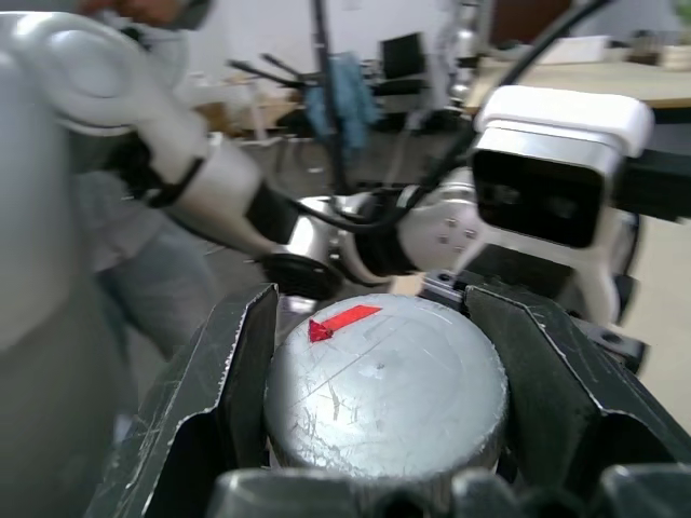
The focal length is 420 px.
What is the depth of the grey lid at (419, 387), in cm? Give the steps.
Real span ≈ 4.3 cm
Endpoints: (268, 381), (506, 391)
Apparent span = sqrt((506 - 268)^2 + (391 - 381)^2) = 238 px
Depth = focal length * real span / apparent span = 420 * 4.3 / 238 = 7.6 cm
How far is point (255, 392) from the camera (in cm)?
7.3
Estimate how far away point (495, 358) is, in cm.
7.8
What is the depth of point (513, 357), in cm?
7.7
